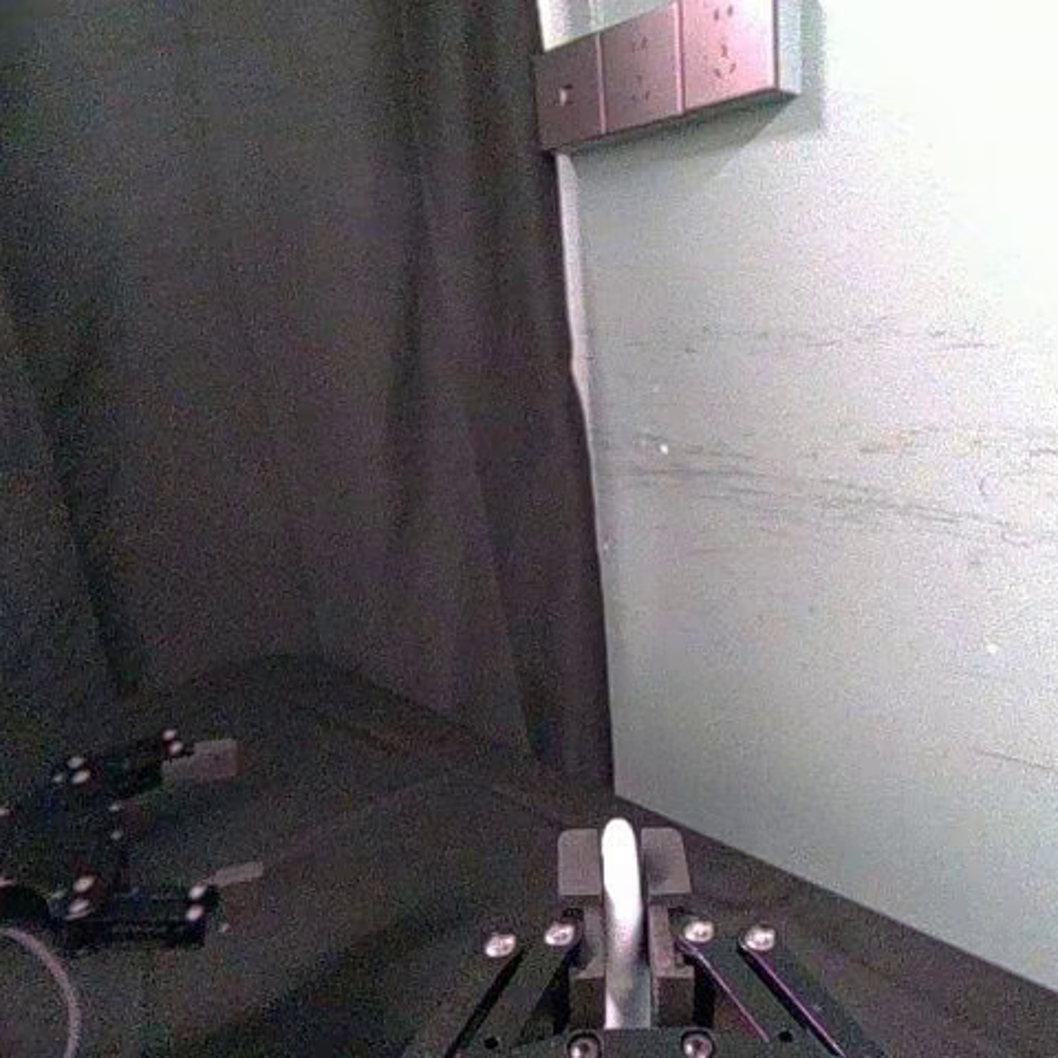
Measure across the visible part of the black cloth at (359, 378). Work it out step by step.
Actual size ≈ 48.4 cm
Opposite edges: (42, 416), (567, 354)
Size in pixels = sqrt((567 - 42)^2 + (416 - 354)^2) = 529 px
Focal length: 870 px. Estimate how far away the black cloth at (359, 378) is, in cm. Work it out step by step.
Depth = focal length * actual size / size in pixels = 870 * 48.4 / 529 = 79.6 cm
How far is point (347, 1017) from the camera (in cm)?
41.1
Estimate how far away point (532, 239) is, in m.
0.866
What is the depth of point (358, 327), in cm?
84.2
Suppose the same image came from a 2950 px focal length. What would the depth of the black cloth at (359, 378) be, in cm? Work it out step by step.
Depth = focal length * actual size / size in pixels = 2950 * 48.4 / 529 = 269.9 cm
